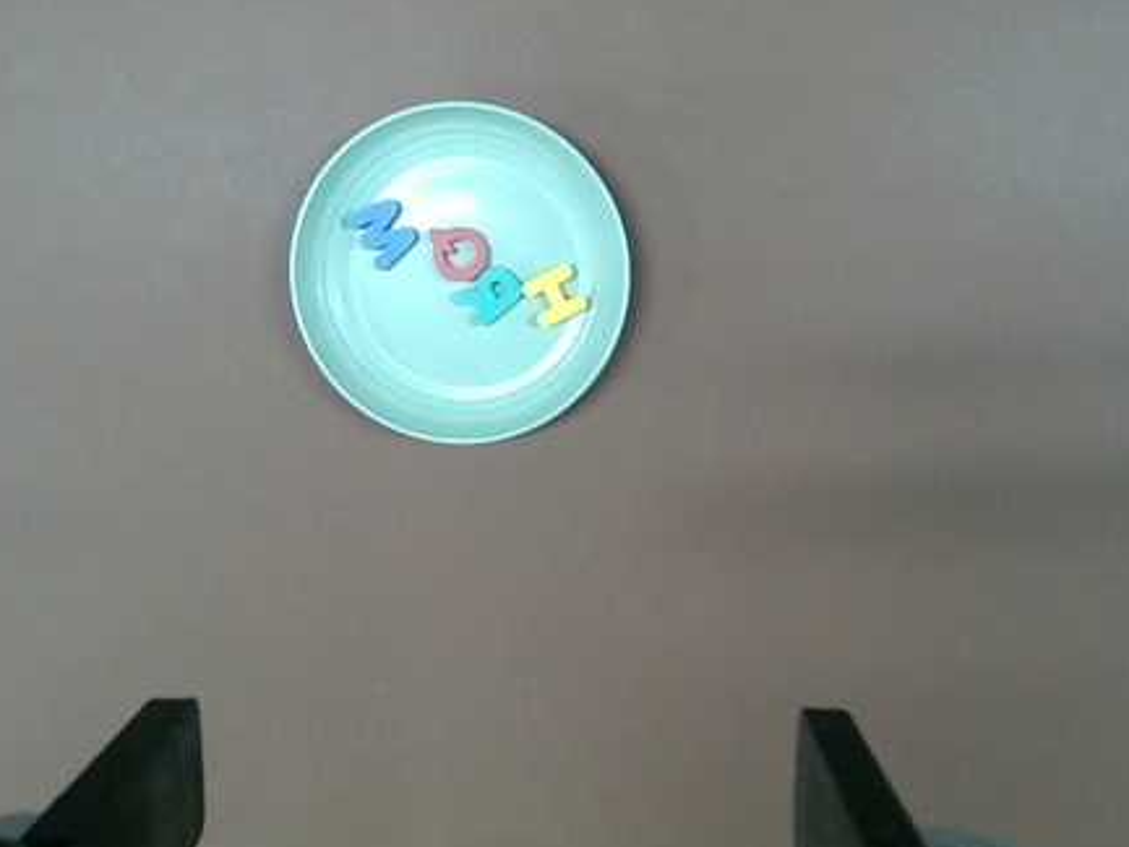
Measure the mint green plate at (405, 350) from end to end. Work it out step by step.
Real size ≈ 19.9 cm
Edges: (460, 102), (460, 441)
Size in pixels = 441 - 102 = 339 px
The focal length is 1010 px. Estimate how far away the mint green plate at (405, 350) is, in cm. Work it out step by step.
Depth = focal length × real size / size in pixels = 1010 × 19.9 / 339 = 59.3 cm
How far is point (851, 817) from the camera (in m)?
0.121
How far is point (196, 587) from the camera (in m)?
0.648
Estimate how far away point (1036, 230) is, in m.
0.601
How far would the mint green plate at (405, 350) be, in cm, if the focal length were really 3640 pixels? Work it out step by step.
Depth = focal length × real size / size in pixels = 3640 × 19.9 / 339 = 213.7 cm
